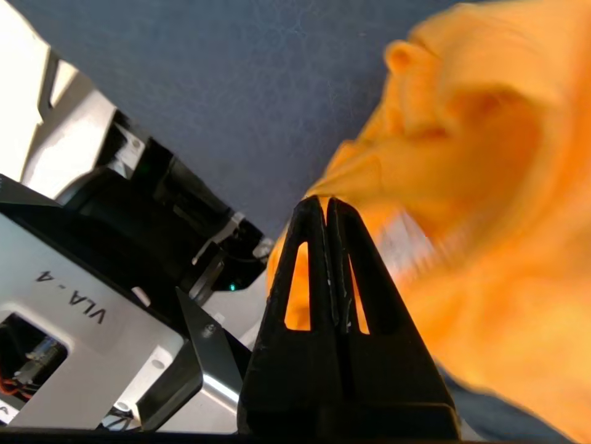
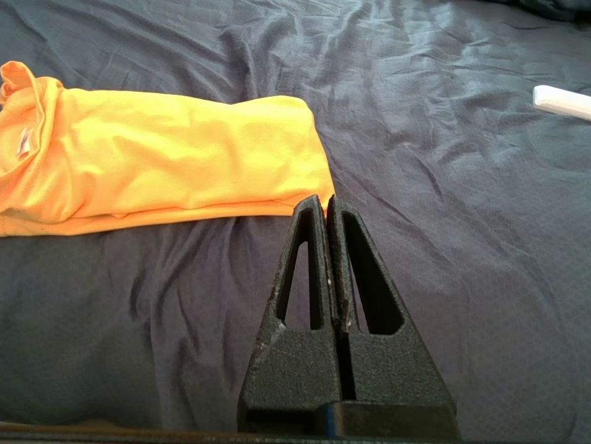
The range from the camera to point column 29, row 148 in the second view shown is 32.5 centimetres.
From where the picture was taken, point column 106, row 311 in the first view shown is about 32.4 centimetres away.
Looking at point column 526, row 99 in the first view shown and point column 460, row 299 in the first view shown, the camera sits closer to point column 526, row 99 in the first view shown.
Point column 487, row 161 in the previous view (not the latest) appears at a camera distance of 12.6 centimetres.
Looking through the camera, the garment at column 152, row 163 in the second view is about 32.3 centimetres away.
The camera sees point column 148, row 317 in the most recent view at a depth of 30.4 centimetres.
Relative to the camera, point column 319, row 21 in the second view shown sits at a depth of 65.4 centimetres.
